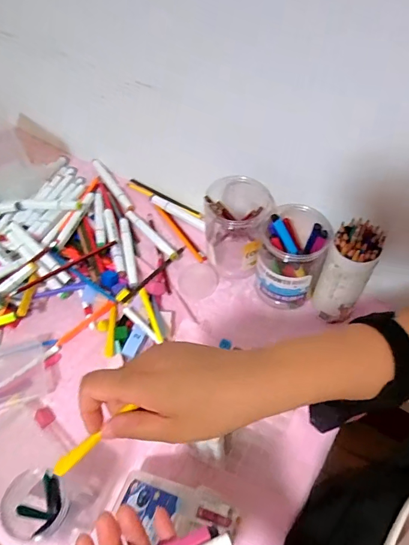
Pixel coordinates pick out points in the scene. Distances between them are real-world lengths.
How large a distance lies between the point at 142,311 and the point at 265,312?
200 mm

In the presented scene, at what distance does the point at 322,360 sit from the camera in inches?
11.73

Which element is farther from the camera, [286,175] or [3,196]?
[3,196]

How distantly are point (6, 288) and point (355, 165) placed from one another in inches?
22.01

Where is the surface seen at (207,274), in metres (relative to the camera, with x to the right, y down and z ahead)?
(0.006, 0.004, 0.707)

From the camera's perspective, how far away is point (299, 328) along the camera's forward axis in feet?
2.159

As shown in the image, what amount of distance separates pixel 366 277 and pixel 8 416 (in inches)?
20.63

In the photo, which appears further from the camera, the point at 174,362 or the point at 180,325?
the point at 180,325

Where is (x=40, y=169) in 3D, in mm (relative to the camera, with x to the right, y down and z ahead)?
(-325, -204, 817)

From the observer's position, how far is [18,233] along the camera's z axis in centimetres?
72.4

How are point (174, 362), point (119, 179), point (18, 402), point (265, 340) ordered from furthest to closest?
point (119, 179) > point (265, 340) > point (18, 402) > point (174, 362)

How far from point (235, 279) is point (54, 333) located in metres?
0.310

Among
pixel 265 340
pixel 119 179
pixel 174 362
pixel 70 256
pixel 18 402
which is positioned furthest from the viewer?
pixel 119 179

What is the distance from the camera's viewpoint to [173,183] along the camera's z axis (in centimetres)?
78.5

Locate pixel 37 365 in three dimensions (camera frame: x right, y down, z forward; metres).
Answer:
(-0.253, 0.141, 0.624)

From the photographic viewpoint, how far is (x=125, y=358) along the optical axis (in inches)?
23.91

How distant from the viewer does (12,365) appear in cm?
62.8

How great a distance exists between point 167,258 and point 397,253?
370mm

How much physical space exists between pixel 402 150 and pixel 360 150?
4.9 centimetres

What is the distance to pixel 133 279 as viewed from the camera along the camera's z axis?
2.259ft

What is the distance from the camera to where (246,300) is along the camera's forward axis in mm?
682

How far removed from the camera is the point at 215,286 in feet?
2.287

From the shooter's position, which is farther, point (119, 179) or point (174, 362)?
point (119, 179)
